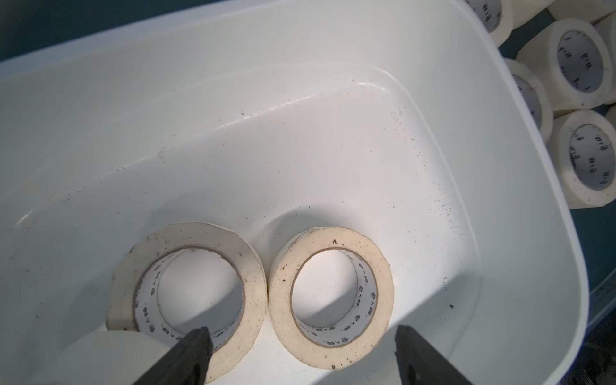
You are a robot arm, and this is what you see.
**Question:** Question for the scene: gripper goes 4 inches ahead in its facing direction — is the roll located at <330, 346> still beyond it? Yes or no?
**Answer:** No.

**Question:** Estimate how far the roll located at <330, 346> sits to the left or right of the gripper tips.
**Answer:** Just about 0.8 inches right.

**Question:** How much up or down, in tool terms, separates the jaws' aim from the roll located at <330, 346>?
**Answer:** About 3.8 inches down.

